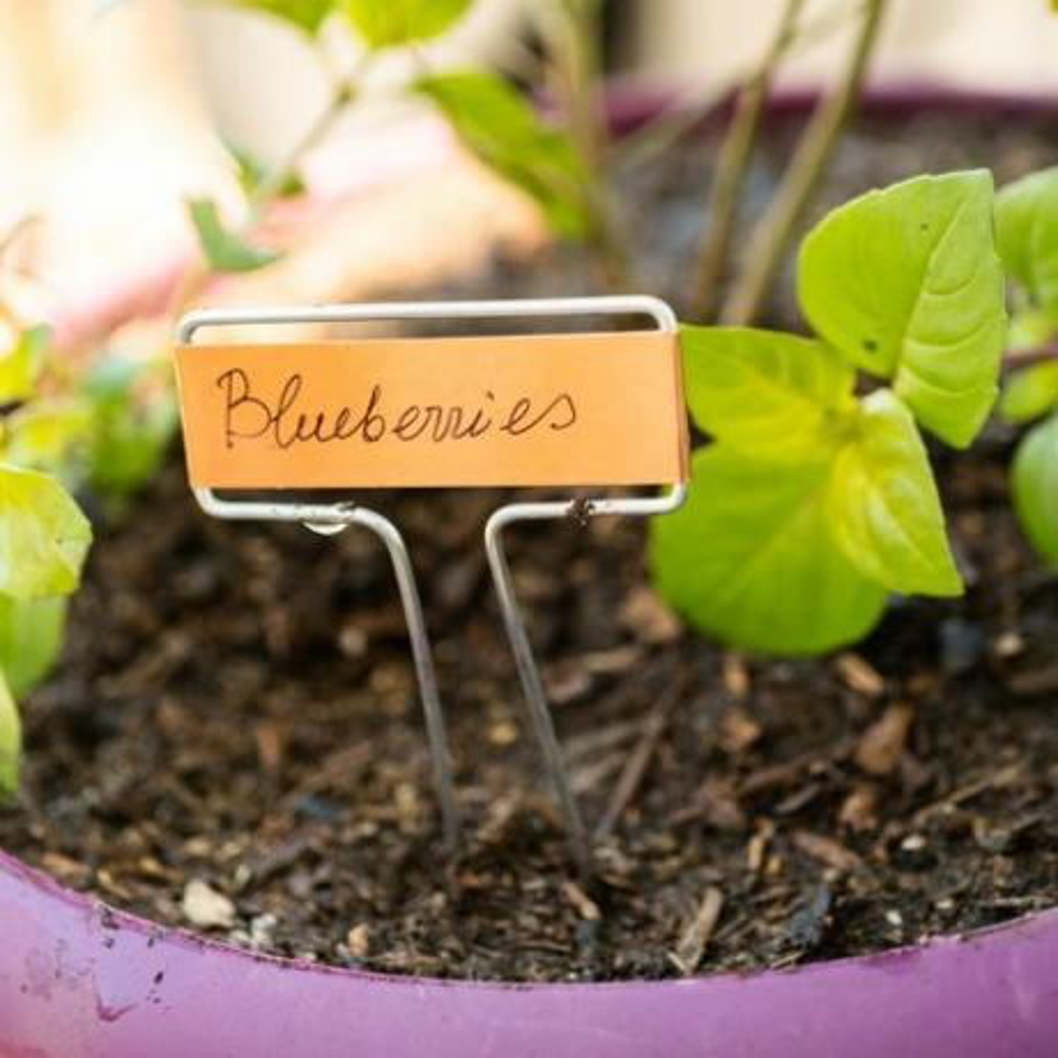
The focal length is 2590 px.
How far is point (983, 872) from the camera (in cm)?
47.4
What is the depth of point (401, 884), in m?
0.501
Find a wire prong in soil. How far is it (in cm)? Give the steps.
Pixel: (523, 638)
Edges: (564, 500), (578, 868)
Apparent size = √((578 - 564)² + (868 - 500)²) = 368 px
Real size ≈ 6.5 cm
Distance = focal length · real size / apparent size = 2590 · 6.5 / 368 = 45.7 cm
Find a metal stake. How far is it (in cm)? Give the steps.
Pixel: (493, 525)
Edges: (392, 304), (585, 870)
Apparent size = √((585 - 392)² + (870 - 304)²) = 598 px
Real size ≈ 10.3 cm
Distance = focal length · real size / apparent size = 2590 · 10.3 / 598 = 44.6 cm
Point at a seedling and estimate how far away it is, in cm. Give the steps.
Pixel: (826, 442)
Edges: (739, 645), (960, 175)
Apparent size = √((960 - 739)² + (645 - 175)²) = 519 px
Real size ≈ 9.2 cm
Distance = focal length · real size / apparent size = 2590 · 9.2 / 519 = 45.9 cm
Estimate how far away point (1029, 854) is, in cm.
47.7
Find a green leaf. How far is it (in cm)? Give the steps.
Pixel: (914, 295)
Edges: (879, 192), (967, 445)
Apparent size = √((967 - 879)² + (445 - 192)²) = 268 px
Real size ≈ 4.5 cm
Distance = focal length · real size / apparent size = 2590 · 4.5 / 268 = 43.5 cm
